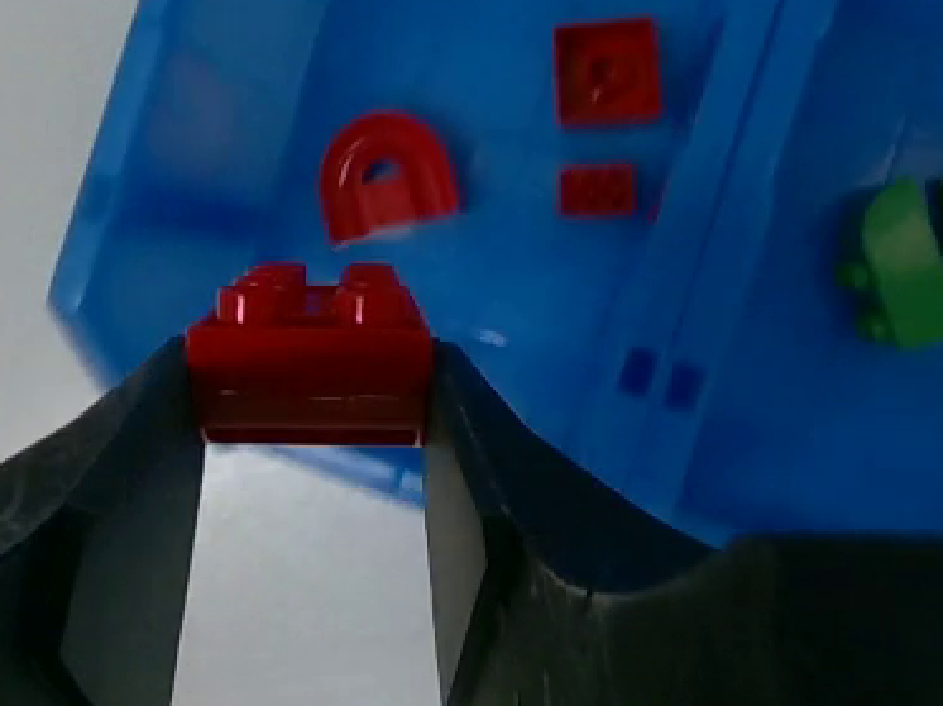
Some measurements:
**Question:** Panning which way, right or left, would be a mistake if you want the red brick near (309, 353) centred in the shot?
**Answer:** right

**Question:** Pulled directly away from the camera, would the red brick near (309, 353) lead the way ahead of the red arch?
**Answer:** no

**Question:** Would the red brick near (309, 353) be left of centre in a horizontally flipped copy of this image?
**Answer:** no

